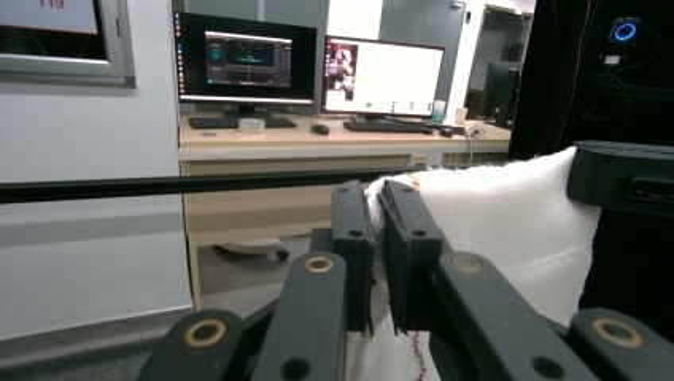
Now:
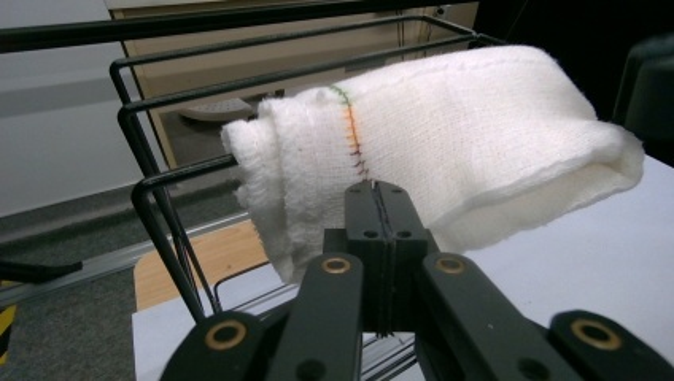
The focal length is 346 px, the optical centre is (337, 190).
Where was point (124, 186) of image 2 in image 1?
[147, 314]
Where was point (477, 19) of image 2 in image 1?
hidden
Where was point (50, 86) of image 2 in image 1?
[111, 218]
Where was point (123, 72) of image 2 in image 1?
[176, 210]
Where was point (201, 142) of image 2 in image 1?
[228, 273]
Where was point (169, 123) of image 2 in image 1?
[202, 250]
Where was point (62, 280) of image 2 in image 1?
out of view
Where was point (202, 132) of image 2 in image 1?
[231, 262]
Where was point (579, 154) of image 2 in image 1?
out of view
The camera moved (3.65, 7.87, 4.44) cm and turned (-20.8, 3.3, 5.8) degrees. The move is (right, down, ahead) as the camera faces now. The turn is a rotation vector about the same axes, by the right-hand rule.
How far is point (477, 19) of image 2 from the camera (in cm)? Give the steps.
Same point in image 1: hidden, so can't triangulate
Depth: about 132.8 cm
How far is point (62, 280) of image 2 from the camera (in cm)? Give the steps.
Same point in image 1: out of view, so can't triangulate
Depth: about 109.4 cm
